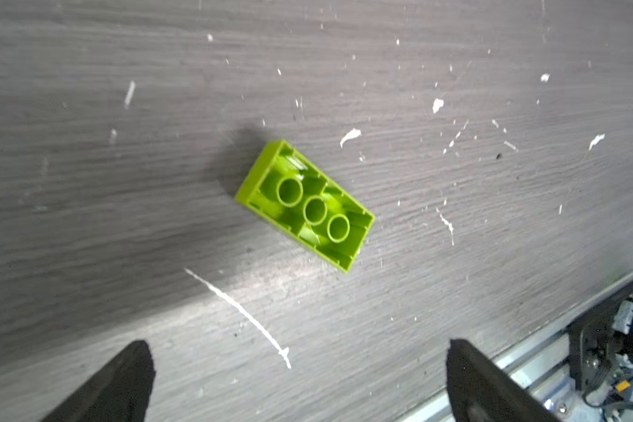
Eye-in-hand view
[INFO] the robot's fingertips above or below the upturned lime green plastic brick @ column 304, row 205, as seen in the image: below
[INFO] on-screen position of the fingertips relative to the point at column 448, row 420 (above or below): above
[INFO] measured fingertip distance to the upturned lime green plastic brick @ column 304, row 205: 6.2 centimetres
